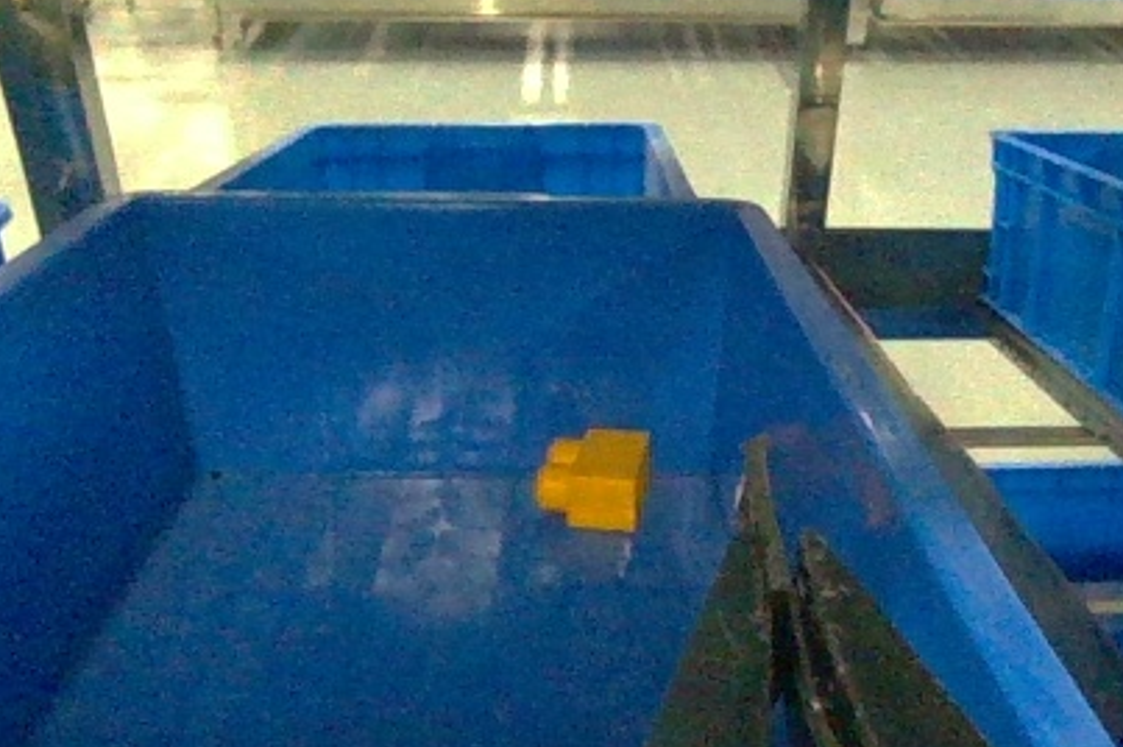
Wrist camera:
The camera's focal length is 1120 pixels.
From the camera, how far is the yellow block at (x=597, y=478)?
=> 61.0 cm
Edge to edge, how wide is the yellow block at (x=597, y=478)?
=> 6.3 cm
